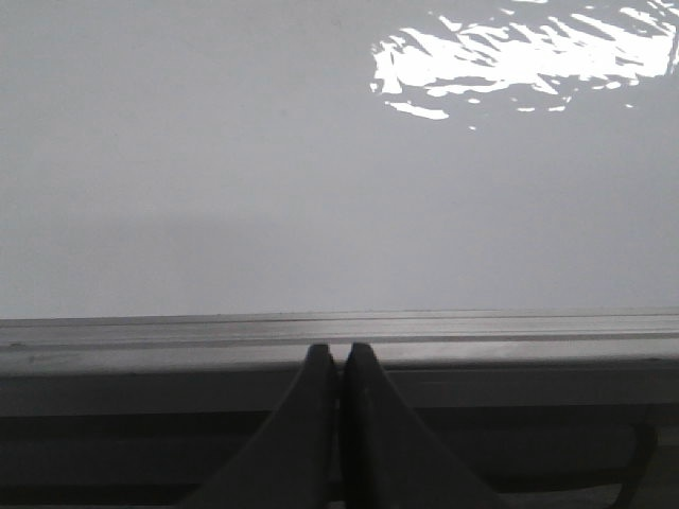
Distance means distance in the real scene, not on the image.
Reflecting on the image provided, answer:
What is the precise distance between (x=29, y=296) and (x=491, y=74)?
0.192m

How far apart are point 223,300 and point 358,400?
0.371 ft

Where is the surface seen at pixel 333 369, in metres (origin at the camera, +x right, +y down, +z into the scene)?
(-0.001, 0.026, 0.099)

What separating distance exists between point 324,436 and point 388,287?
11.5 centimetres

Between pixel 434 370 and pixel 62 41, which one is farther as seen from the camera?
pixel 62 41

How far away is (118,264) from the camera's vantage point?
0.194 m

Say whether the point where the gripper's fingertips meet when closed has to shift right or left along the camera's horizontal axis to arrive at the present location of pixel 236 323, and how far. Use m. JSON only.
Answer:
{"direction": "left", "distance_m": 0.036}

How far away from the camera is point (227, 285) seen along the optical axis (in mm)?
193

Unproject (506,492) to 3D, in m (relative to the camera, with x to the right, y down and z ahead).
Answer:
(0.071, 0.110, 0.225)

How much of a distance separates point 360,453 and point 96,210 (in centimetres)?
15.3

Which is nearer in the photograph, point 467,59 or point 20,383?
point 20,383

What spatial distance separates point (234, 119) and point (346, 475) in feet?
0.456

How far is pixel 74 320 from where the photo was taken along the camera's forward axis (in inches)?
7.40

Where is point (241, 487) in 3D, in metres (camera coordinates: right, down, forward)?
(-0.012, 0.031, 0.063)

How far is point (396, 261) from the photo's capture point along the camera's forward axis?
192mm

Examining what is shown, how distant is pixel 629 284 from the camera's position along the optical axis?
190 millimetres

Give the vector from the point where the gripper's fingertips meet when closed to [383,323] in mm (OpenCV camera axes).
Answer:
(16, -1, 69)

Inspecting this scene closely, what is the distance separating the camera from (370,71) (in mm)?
201

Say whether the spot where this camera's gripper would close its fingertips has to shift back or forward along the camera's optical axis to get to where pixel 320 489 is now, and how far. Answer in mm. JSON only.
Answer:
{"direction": "back", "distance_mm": 52}

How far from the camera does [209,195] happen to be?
0.196 m

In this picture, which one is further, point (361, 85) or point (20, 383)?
point (361, 85)

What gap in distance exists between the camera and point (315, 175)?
0.196 meters

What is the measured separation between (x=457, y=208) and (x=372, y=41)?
7.2 centimetres

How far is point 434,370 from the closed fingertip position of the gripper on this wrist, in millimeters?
64

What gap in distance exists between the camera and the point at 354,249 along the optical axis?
0.633 feet
